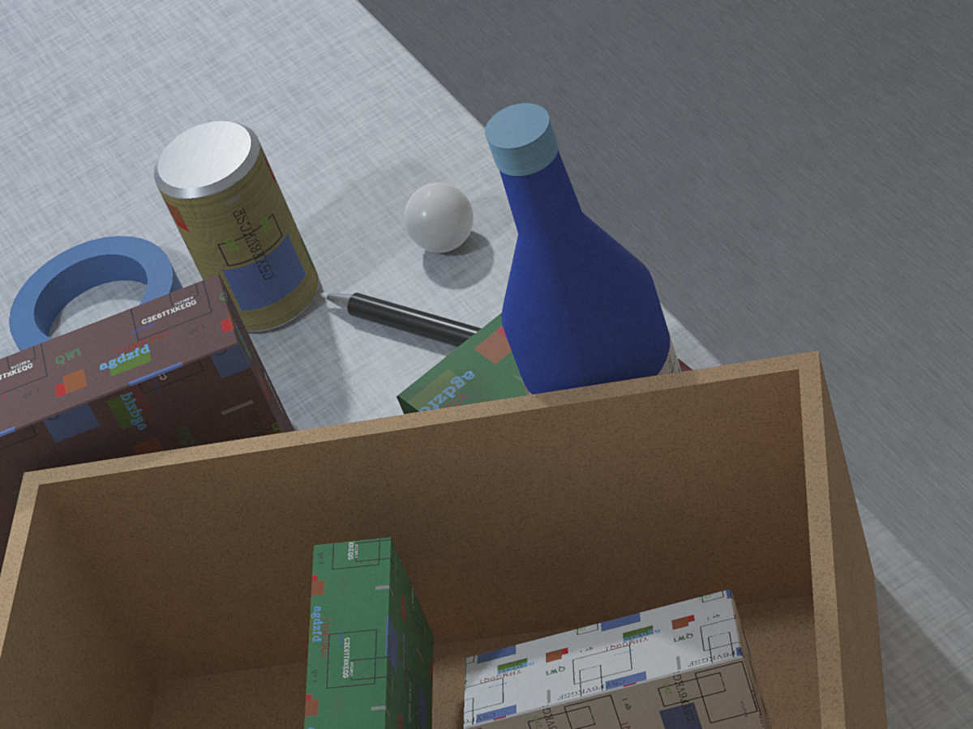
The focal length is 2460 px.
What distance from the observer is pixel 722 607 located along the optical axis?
114.0 centimetres

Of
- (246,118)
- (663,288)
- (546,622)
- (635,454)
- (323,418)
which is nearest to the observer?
(635,454)

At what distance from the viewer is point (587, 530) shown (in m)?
1.228

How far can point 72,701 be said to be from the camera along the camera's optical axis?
4.003 feet

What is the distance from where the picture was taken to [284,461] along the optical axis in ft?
3.937

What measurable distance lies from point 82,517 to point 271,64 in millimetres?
547

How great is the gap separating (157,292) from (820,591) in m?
0.610

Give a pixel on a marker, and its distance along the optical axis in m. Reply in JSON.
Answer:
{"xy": [403, 317], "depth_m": 1.468}

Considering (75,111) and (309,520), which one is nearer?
(309,520)

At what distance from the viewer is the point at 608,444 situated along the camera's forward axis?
1181 mm

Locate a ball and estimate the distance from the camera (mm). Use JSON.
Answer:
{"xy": [439, 217], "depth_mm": 1488}

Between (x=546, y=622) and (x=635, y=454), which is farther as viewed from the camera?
(x=546, y=622)

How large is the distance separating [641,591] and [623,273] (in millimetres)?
191

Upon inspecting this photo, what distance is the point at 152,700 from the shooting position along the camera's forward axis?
1.323 m

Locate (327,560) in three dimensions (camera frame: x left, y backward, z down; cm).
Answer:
(7.6, -116.7, 9.3)

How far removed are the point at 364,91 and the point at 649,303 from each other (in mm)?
532

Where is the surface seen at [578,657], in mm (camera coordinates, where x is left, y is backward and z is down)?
(-43, -1138, 136)

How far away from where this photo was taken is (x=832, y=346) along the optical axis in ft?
7.832

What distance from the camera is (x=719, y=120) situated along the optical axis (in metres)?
2.661
